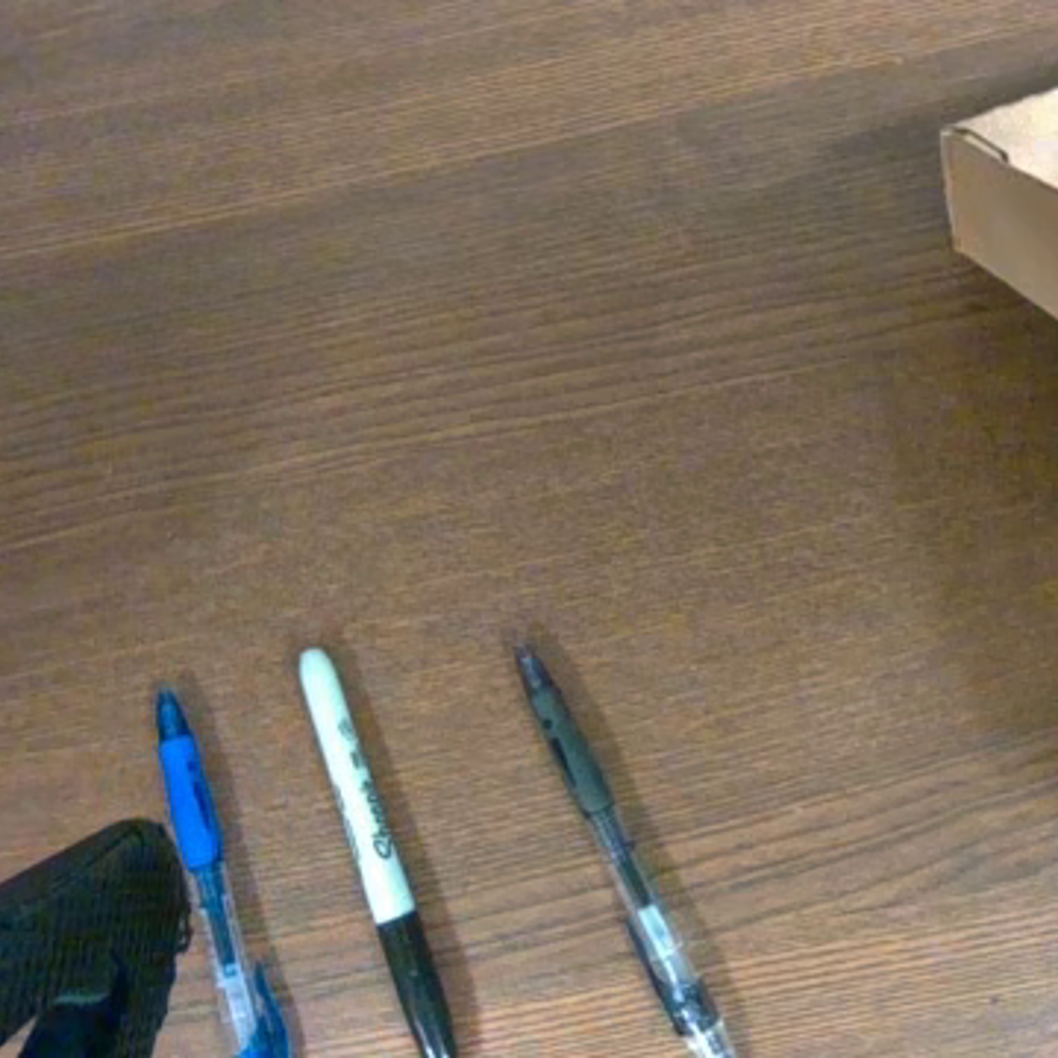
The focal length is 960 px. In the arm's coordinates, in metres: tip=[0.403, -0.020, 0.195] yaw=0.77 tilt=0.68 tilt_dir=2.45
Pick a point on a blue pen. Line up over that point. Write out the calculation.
Blue pen: at (251, 1009)
Where the gripper would land: (716, 782)
Offset right in the picture ≈ -0.140 m
Offset up in the picture ≈ -0.068 m
Picture right, in the arm's axes = (cos(yaw), sin(yaw)) = (cos(0.77), sin(0.77)) = (0.718, 0.696)
Picture up, in the arm's axes = (-sin(yaw), cos(yaw)) = (-0.696, 0.718)
Move = offset right · picture right + offset up · picture up = -0.140 · (0.718, 0.696) + (-0.068) · (-0.696, 0.718) = (-0.053, -0.146) m
New position = tip + move = (0.403, -0.020) + (-0.053, -0.146) = (0.350, -0.166) m
Distance to move = √((-0.053)² + (-0.146)²) = 0.155 m
Lined up to begin with (within 0.02 m)? 0.155 ≥ 0.02, so no
